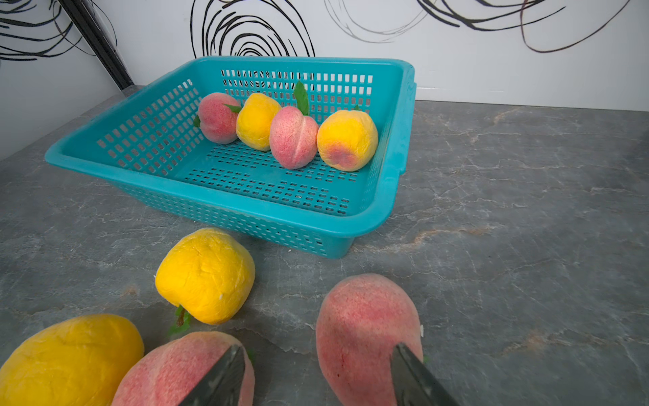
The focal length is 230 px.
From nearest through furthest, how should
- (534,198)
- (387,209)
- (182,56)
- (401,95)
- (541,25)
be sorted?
(387,209)
(401,95)
(534,198)
(541,25)
(182,56)

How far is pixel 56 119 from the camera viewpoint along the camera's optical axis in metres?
0.552

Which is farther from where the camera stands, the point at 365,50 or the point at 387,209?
the point at 365,50

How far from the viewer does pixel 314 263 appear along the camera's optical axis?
0.243 m

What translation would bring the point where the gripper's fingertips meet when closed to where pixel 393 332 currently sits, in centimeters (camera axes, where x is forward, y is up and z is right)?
(4.2, -2.2, 4.1)

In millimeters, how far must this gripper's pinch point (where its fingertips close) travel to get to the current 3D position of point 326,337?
63

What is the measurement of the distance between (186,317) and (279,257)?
0.097m

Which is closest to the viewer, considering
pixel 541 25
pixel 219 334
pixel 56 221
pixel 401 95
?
pixel 219 334

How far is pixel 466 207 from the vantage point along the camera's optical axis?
0.269m

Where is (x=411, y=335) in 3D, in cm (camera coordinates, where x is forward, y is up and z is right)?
(14.0, -7.7, 5.8)

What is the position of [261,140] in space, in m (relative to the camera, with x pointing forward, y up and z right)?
(0.333, 0.084, -0.082)

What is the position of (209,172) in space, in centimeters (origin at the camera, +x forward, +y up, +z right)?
(35.3, 4.3, -16.9)

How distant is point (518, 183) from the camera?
0.927ft

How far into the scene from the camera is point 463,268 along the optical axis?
0.224 meters

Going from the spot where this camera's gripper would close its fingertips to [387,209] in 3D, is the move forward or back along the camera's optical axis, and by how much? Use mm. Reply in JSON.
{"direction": "forward", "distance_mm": 50}

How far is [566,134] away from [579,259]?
211mm

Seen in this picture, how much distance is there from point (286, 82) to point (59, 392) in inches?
14.46

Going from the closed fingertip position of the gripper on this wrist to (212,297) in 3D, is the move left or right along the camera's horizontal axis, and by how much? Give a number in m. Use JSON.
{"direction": "left", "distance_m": 0.085}

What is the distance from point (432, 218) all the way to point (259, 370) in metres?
0.227

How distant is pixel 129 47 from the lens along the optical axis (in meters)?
0.608

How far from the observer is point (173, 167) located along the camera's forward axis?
349mm

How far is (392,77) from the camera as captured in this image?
0.286 metres

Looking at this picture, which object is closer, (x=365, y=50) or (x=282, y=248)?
(x=282, y=248)

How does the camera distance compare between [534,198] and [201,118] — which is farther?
[201,118]

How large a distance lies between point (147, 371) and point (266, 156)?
27.9cm

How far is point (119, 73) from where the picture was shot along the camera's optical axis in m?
0.647

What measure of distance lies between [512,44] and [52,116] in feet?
3.209
